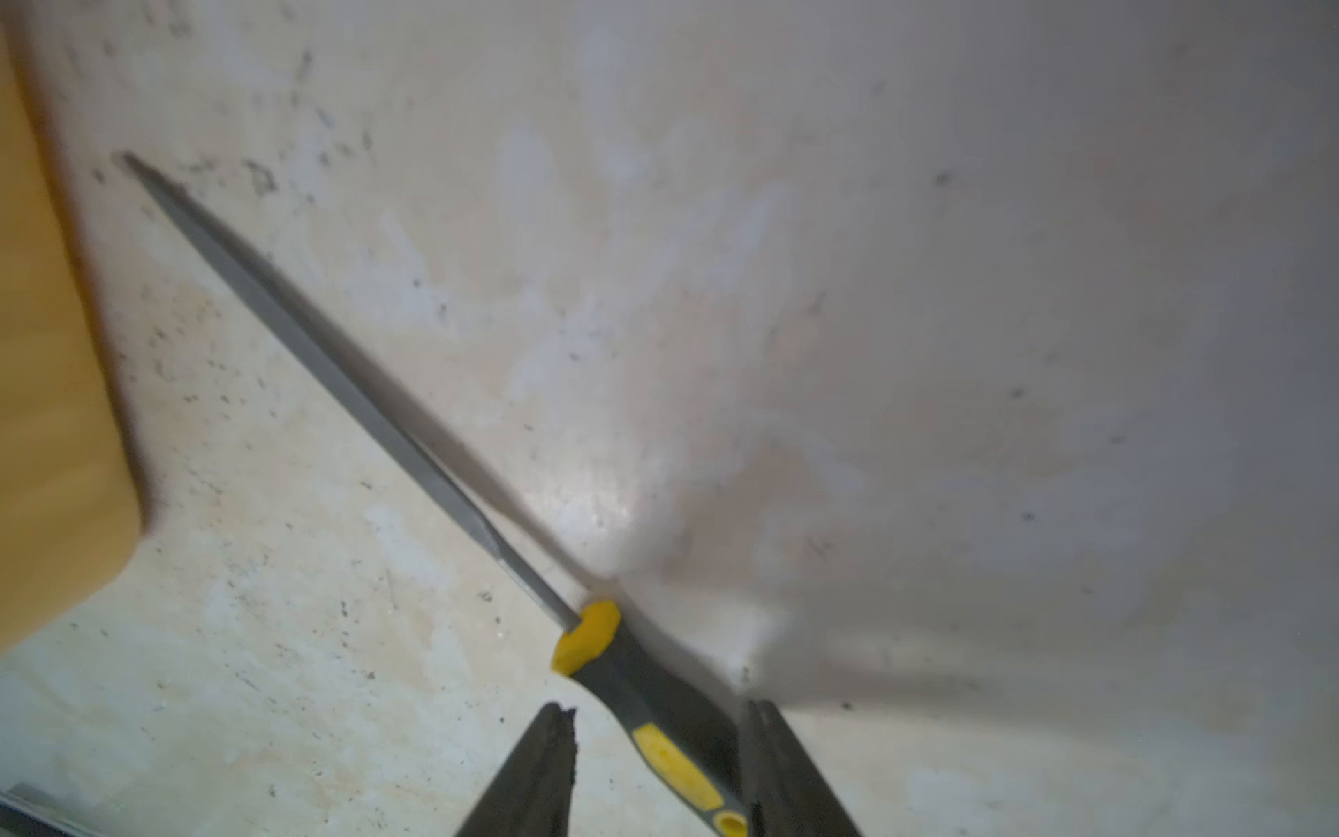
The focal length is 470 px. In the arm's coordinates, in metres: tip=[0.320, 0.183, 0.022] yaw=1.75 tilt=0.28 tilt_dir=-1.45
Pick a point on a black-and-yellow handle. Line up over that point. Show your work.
Black-and-yellow handle: at (681, 730)
Where the gripper would land: (665, 701)
Gap right in the picture: about 0.004 m
Gap up in the picture: about -0.007 m
Picture right, in the arm's axes = (cos(yaw), sin(yaw)) = (cos(1.75), sin(1.75)) = (-0.178, 0.984)
Picture up, in the arm's axes = (-sin(yaw), cos(yaw)) = (-0.984, -0.178)
Move = gap right * picture right + gap up * picture up = 0.004 * (-0.178, 0.984) + (-0.007) * (-0.984, -0.178) = (0.006, 0.005) m
Goal = tip + move = (0.320, 0.183) + (0.006, 0.005) = (0.326, 0.188) m
Distance to move = sqrt(0.006^2 + 0.005^2) = 0.008 m
Already lined up (within 0.02 m)? 0.008 < 0.02, so yes
